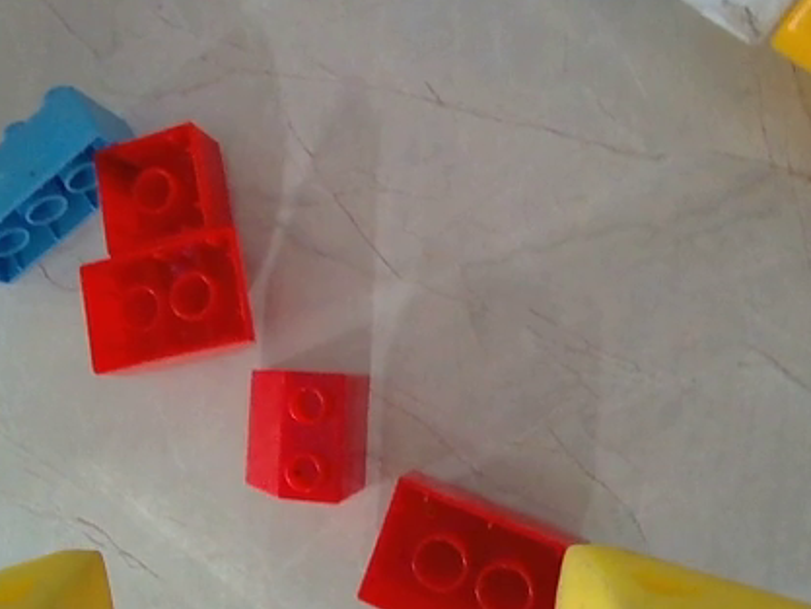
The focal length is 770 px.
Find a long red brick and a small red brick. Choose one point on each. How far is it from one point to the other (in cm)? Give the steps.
Long red brick: at (465, 576), depth ≈ 18.0 cm
Small red brick: at (308, 434), depth ≈ 18.6 cm
Offset in the image plane ≈ 4.9 cm
Depth offset = 18.6 - 18.0 = 0.6 cm
Distance = sqrt(offset in the image plane^2 + depth offset^2) = sqrt(4.9^2 + 0.6^2) = 4.9 cm
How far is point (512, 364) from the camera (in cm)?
20.3
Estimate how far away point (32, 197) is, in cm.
22.3
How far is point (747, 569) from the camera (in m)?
0.182
